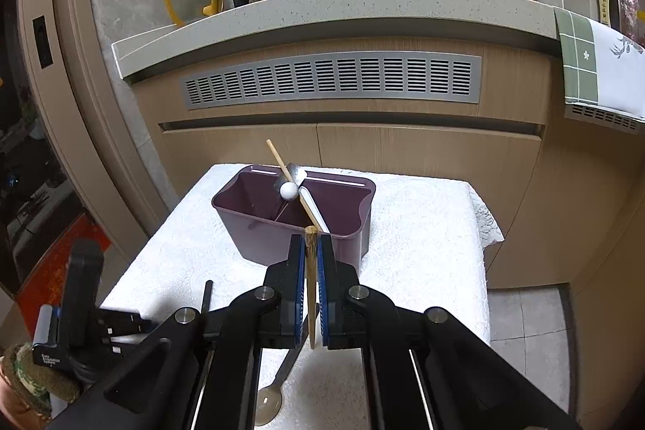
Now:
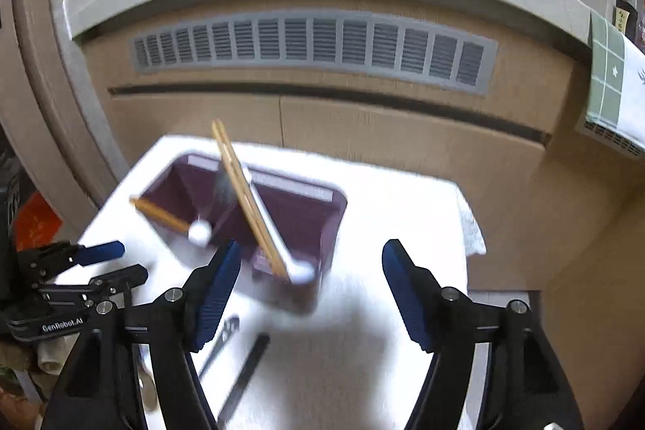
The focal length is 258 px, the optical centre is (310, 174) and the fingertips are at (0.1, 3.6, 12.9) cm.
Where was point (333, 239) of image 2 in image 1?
[368, 214]
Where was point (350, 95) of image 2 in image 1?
[371, 116]
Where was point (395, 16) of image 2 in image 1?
[398, 50]
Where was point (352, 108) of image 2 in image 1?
[375, 128]
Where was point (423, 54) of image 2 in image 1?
[424, 76]
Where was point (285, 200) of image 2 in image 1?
[330, 191]
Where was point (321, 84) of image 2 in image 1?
[348, 110]
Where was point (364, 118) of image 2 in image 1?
[385, 135]
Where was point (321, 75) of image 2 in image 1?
[347, 102]
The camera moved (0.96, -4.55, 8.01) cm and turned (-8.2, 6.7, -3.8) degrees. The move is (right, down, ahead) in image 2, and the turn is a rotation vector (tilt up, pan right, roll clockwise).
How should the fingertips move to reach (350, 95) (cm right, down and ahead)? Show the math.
Same point in image 1: (371, 116)
Lens distortion: too large to triangulate
Depth: about 34.2 cm
Right of the camera: about 5.4 cm
Down from the camera: about -10.9 cm
From the fingertips = (right, down, depth) - fingertips = (5.4, -10.9, 34.2) - (0.1, 3.6, 12.9) = (5.3, -14.5, 21.3) cm
Between the fingers? no
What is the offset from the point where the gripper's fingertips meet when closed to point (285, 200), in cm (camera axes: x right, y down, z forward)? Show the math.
Same point in image 1: (330, 191)
Lens distortion: small
With the camera's turn undone = (330, 191) rotated by (8.2, -6.7, 3.8) degrees = (300, 154)
Parallax in y = 154 - 200 = -46 px
Pixels from centre = 154 - 174 = -20 px
Depth = (focal length * move down - pixels from centre * move ahead) / parallax = (258 * (-4.55) - (-20) * 8.01) / (-46) = (-1173.9 - (-160.2)) / (-46) = -1013.7 / (-46) = 22.0 cm
Right of the camera = (x - centre x) * depth / focal length = (285 - 310) * 22.0 / 258 = -2.1 cm
Down from the camera = (y - centre y) * depth / focal length = (200 - 174) * 22.0 / 258 = 2.2 cm
From the fingertips = (right, down, depth) - fingertips = (-2.1, 2.2, 22.0) - (0.1, 3.6, 12.9) = (-2.2, -1.4, 9.1) cm
Between the fingers? no
